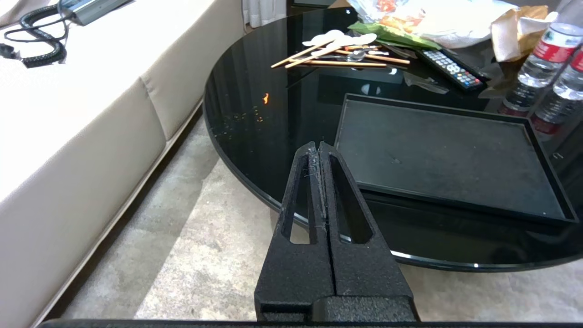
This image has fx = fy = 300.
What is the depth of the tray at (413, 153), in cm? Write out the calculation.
Real span ≈ 36.0 cm
Opposite edges: (335, 142), (554, 173)
Span in the image = √((554 − 335)² + (173 − 142)²) = 221 px
Depth = focal length × real span / span in the image = 300 × 36.0 / 221 = 48.9 cm
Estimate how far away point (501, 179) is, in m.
0.496
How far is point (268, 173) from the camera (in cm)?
52.0
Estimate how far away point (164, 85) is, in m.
0.956
